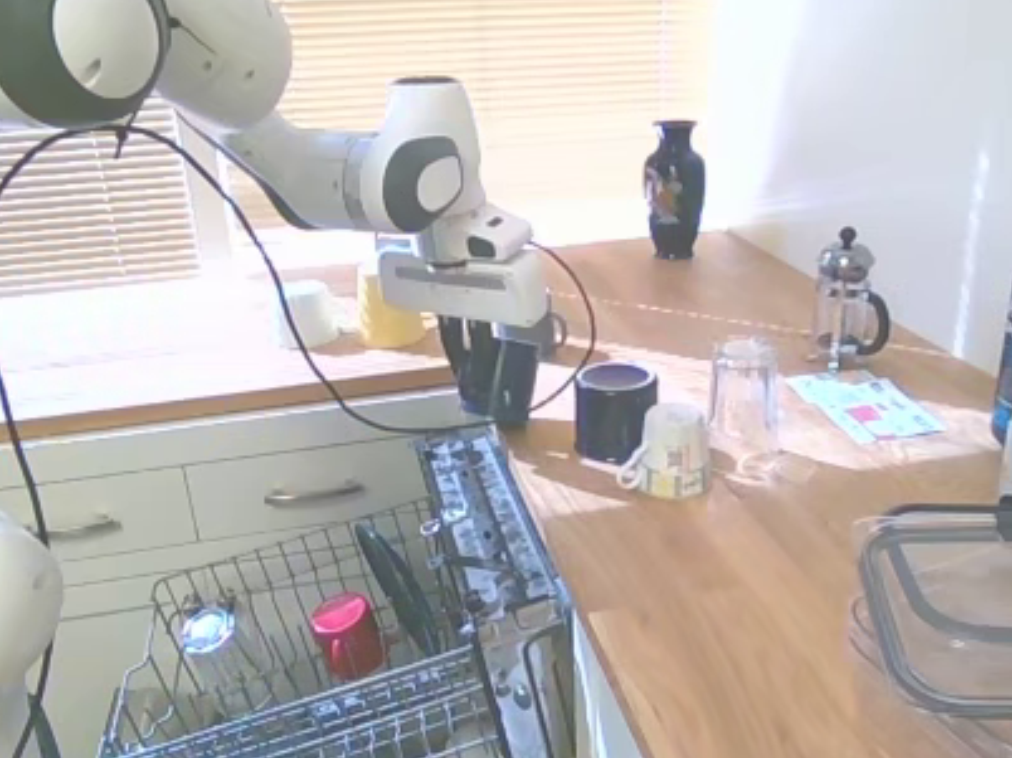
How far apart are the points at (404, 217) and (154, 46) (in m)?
0.357
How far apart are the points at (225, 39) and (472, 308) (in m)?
0.437
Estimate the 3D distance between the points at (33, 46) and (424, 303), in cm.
59.7
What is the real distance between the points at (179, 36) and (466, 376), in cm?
54.7
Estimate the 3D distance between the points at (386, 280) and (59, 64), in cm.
58.8
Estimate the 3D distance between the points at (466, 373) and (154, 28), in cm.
61.3
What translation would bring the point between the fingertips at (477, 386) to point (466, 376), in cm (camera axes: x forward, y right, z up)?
-0.9, -1.1, 1.1
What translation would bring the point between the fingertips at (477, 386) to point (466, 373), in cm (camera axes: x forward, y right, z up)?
-1.0, -1.1, 1.4
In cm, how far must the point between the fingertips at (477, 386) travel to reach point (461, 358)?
4.2
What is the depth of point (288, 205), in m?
0.956
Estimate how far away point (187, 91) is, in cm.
70.3
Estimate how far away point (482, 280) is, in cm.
103.8
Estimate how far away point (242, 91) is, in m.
0.719
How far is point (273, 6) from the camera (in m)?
0.727
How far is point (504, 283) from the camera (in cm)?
102.0
